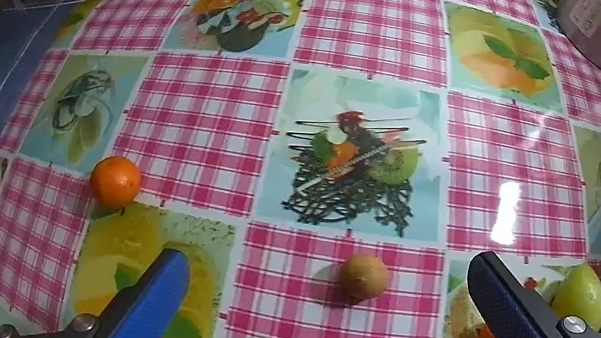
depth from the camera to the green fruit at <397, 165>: 22 cm
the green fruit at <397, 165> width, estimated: 2 cm
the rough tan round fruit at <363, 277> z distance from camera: 17 cm
